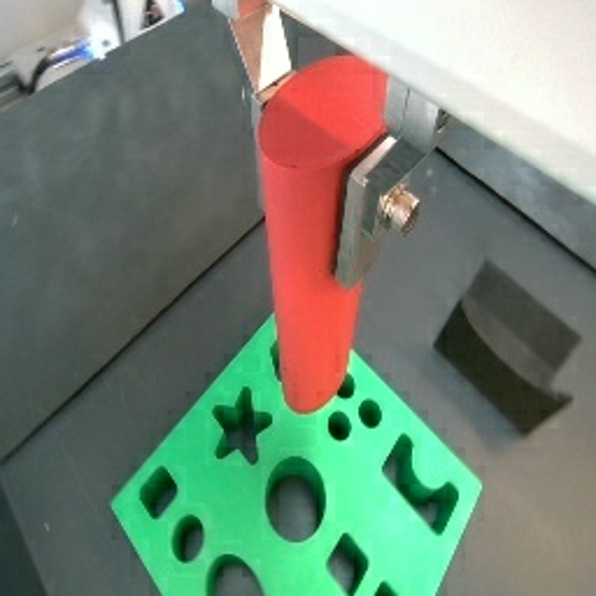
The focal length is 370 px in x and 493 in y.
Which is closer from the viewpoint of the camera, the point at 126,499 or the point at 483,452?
the point at 126,499

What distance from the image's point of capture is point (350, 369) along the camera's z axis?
368 mm

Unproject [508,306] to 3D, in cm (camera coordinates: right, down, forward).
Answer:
(26.4, 0.5, 43.9)

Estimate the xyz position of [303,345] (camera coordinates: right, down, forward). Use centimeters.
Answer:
(0.6, 1.7, 18.0)

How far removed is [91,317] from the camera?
1.300 ft

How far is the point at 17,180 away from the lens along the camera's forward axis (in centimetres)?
34.5

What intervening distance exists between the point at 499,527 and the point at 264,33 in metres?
0.39

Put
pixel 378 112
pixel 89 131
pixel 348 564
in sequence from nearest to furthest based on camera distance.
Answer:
pixel 378 112
pixel 348 564
pixel 89 131

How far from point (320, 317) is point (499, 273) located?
0.37 m

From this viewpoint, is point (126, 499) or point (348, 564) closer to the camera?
point (126, 499)

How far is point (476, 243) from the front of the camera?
510 mm

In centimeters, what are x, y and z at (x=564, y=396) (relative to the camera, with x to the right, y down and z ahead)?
(25.7, 6.8, 33.9)

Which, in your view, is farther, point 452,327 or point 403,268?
point 403,268

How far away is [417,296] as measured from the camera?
468 mm

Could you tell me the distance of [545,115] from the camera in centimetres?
6.2

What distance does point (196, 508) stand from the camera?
12.13 inches

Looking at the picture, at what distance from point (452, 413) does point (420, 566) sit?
0.15 meters

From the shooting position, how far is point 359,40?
7.9 cm

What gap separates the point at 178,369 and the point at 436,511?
0.29 metres

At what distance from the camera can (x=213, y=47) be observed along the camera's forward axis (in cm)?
44.3

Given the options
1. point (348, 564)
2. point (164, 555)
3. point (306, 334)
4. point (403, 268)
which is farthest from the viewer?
point (403, 268)

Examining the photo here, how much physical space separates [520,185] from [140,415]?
0.57 metres
